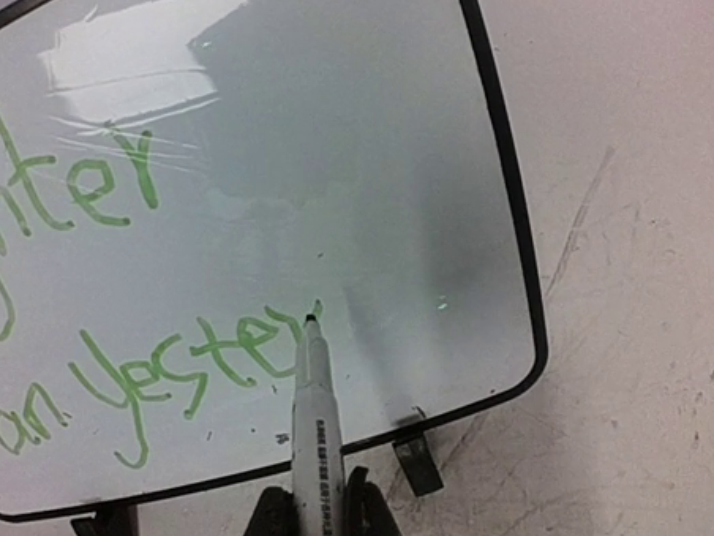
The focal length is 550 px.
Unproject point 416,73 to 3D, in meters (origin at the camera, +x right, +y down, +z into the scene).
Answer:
(0.019, -0.059, 0.159)

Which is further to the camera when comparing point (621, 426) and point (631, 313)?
point (631, 313)

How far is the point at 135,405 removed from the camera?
0.661 feet

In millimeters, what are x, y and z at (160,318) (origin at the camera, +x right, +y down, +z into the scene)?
(-70, 19, 185)

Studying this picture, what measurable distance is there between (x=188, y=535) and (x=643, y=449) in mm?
219

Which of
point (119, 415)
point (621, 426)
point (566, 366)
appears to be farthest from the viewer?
point (566, 366)

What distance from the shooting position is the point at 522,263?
0.641 ft

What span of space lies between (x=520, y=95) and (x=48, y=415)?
331mm

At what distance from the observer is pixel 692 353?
0.762 ft

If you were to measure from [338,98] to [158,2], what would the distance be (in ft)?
0.204

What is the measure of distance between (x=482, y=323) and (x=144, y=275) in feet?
0.412

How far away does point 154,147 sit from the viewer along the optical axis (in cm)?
15.6

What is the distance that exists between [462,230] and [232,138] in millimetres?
83

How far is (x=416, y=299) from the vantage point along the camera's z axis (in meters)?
0.196

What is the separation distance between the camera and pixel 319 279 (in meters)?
0.187

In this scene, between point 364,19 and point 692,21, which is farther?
point 692,21

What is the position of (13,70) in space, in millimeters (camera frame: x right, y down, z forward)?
(-107, -61, 138)

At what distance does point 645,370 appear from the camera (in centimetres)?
23.5

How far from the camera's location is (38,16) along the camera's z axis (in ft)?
0.435

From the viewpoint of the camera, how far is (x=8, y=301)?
0.172 meters

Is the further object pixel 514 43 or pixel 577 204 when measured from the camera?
pixel 514 43

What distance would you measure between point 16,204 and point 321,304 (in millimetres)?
112

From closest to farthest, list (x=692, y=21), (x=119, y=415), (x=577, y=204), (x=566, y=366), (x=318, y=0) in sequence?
(x=318, y=0) < (x=119, y=415) < (x=566, y=366) < (x=577, y=204) < (x=692, y=21)
